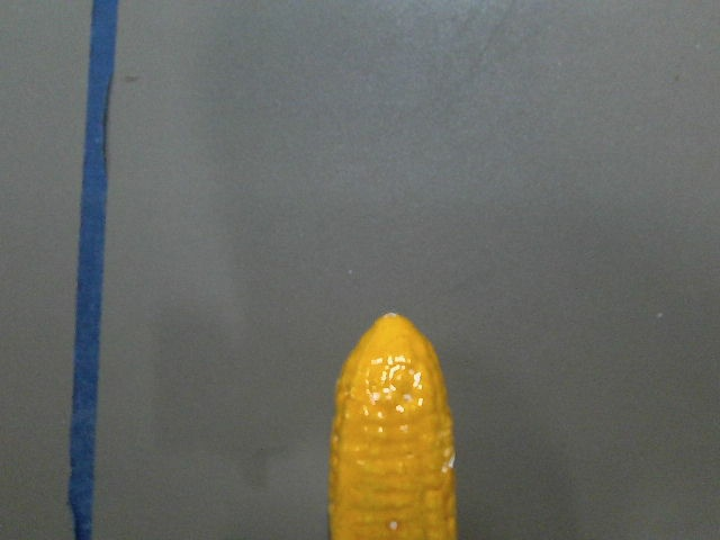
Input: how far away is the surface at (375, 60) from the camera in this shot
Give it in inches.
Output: Approximately 7.3 in.
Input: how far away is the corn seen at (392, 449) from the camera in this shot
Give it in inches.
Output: Approximately 5.5 in.
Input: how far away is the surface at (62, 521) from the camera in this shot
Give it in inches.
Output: Approximately 7.6 in.
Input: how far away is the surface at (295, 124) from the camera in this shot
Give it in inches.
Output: Approximately 7.4 in.
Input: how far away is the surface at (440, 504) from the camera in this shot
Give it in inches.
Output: Approximately 5.5 in.
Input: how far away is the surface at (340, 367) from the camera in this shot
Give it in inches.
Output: Approximately 7.4 in.
